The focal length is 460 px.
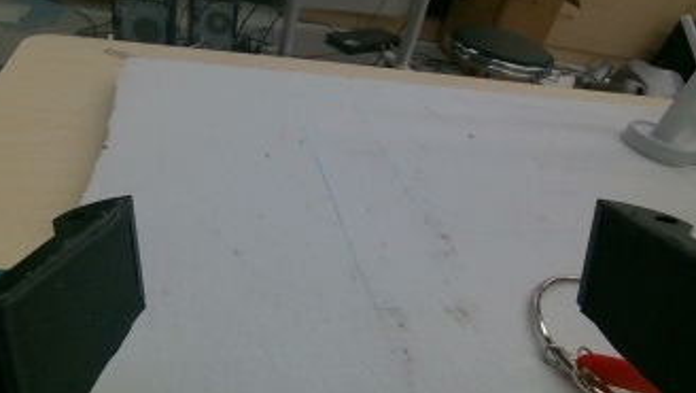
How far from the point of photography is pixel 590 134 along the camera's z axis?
452mm

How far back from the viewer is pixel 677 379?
8.0 cm

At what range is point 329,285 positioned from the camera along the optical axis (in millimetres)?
221

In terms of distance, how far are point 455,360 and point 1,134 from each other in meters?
0.294

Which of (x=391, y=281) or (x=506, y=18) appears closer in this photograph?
(x=391, y=281)

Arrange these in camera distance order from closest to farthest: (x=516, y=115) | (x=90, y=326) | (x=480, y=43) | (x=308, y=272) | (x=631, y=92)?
(x=90, y=326), (x=308, y=272), (x=516, y=115), (x=480, y=43), (x=631, y=92)

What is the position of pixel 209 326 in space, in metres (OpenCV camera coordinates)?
(-0.058, 0.054, 0.187)

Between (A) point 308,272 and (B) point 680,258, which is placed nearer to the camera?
(B) point 680,258

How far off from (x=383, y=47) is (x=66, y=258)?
96.22 inches

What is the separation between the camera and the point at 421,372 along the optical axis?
0.196 m

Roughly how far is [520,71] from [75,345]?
136.3 centimetres

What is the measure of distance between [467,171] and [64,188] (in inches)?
10.39

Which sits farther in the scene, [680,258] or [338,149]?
[338,149]

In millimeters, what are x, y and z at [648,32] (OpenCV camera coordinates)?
(1830, -1002, 2927)

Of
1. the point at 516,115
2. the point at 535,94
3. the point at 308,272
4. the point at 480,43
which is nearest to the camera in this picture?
the point at 308,272

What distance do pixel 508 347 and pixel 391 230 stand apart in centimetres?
8.4

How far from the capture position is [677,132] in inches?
17.26

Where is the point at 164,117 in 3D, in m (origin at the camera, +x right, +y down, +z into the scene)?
(-0.124, -0.053, 0.300)

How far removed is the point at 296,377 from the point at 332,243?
0.263ft

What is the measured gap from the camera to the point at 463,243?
10.69 inches

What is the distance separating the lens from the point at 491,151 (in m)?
0.374

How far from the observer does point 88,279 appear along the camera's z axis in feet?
0.219

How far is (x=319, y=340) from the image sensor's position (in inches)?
7.67
